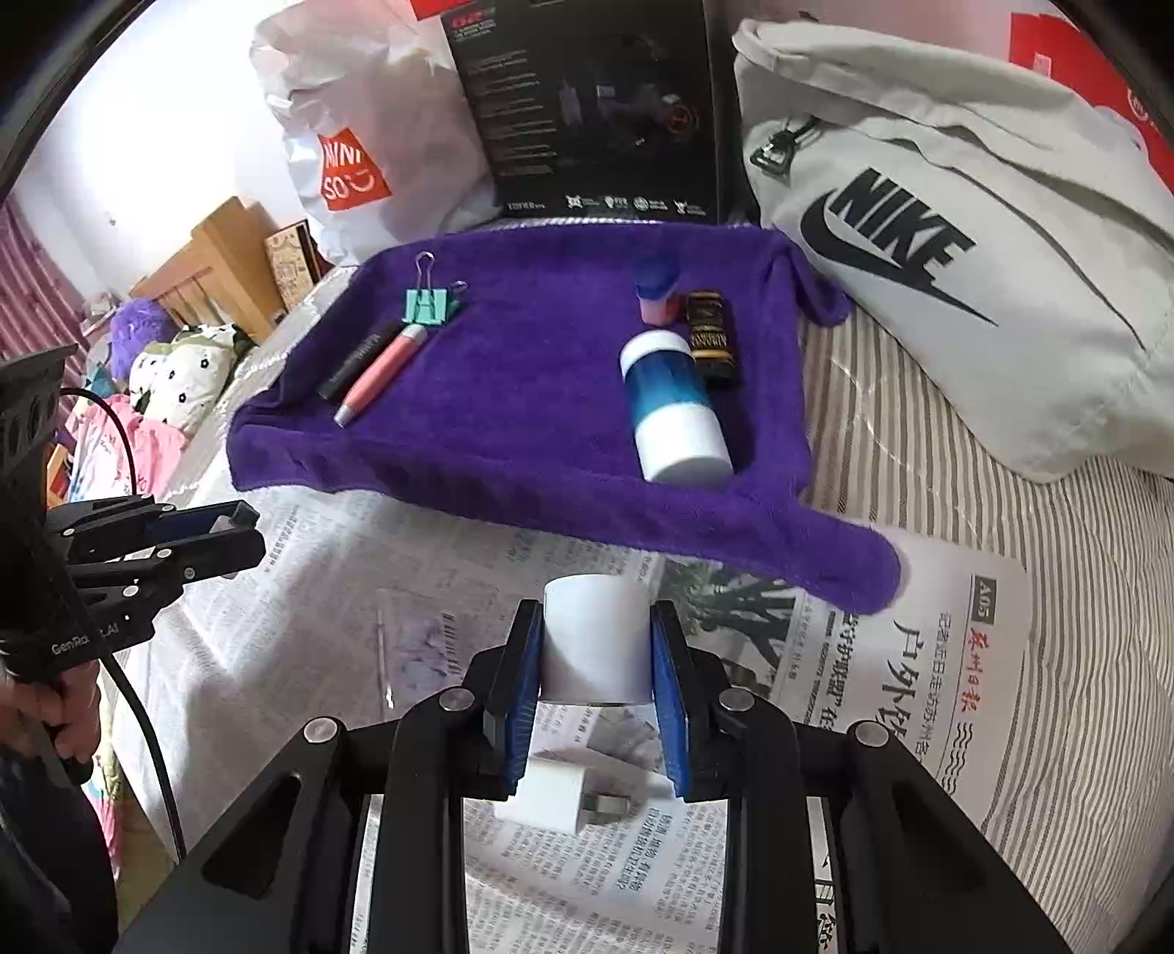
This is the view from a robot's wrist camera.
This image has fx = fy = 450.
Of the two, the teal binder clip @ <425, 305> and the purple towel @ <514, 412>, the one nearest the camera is the purple towel.
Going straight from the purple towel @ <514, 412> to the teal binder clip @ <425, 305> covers 13.6 cm.
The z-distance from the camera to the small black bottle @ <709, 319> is 23.6 cm.
